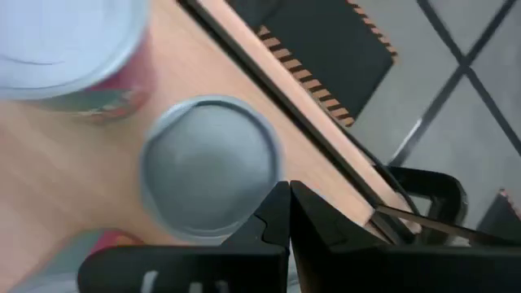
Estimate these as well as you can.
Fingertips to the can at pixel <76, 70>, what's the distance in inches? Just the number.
3.3

